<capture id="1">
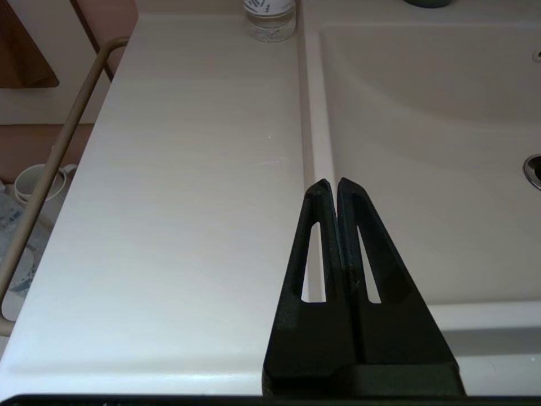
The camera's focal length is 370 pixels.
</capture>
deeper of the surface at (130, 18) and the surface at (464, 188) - The surface at (130, 18)
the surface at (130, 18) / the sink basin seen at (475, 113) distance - 0.486 m
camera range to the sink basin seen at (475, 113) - 0.456 m
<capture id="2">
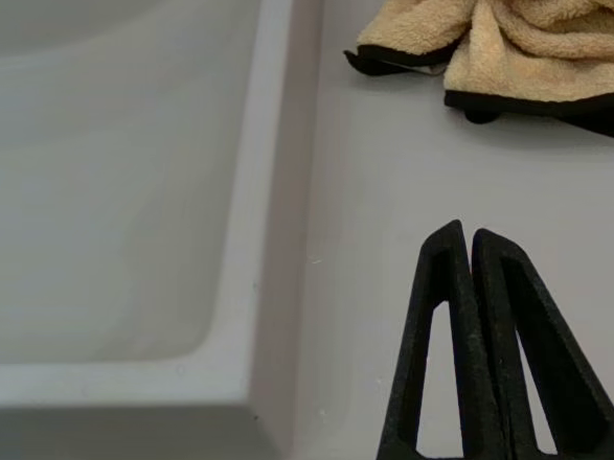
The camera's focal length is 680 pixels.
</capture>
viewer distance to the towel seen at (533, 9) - 0.316 m
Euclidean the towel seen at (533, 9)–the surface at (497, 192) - 0.089 m
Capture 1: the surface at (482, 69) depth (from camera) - 0.422 m
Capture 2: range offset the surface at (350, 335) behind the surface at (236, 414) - 0.059 m
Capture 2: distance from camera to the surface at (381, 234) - 0.313 m
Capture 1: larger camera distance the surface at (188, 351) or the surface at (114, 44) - The surface at (114, 44)
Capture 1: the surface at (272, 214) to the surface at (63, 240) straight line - 0.164 m
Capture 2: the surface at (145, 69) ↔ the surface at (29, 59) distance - 0.104 m
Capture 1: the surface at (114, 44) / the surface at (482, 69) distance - 0.459 m
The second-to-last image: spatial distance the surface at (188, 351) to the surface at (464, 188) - 0.348 m
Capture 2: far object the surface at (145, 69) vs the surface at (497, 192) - The surface at (145, 69)
